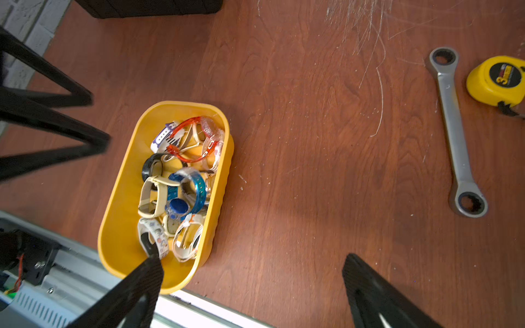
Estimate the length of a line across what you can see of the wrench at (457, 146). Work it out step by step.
Physical size: about 23.9 cm
Edge pixels: (438, 48), (471, 217)
Apparent size = sqrt((471 - 438)^2 + (217 - 48)^2) = 172 px
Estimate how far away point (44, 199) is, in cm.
37.4
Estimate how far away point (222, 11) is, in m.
0.409
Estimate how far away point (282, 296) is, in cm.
25.6
